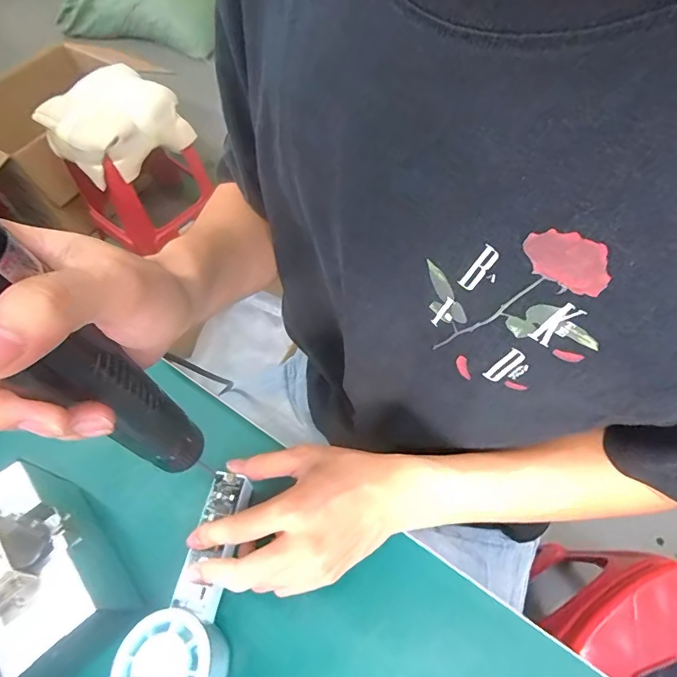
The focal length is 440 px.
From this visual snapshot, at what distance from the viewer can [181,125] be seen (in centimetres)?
124.4

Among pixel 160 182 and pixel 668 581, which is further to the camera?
pixel 160 182

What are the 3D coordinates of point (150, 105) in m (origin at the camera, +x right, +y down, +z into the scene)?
(-0.493, -0.613, 1.151)

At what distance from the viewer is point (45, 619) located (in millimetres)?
258

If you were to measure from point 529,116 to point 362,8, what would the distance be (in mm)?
92

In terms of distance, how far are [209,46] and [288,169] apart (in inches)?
91.09

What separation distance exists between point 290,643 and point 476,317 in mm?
273

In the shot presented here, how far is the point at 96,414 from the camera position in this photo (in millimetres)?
181

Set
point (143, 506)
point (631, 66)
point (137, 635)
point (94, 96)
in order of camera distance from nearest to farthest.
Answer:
1. point (631, 66)
2. point (137, 635)
3. point (143, 506)
4. point (94, 96)

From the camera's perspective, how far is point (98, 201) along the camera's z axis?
1.451 metres

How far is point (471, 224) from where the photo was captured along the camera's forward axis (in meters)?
0.210

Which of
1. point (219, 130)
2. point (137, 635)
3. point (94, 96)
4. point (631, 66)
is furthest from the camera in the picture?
point (219, 130)

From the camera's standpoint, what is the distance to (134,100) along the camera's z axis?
1.131 m

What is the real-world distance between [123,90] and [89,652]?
1.240m

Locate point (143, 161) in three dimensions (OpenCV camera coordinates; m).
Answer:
(-0.535, -0.485, 1.199)

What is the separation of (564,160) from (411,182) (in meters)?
0.072

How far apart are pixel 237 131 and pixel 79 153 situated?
1.056 metres

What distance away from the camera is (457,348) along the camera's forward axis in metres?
0.270

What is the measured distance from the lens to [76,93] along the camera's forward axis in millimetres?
1155

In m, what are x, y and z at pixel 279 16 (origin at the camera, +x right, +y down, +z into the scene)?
(-0.032, -0.177, 0.241)

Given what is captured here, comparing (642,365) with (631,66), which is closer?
(631,66)

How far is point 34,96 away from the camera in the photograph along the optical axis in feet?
5.066
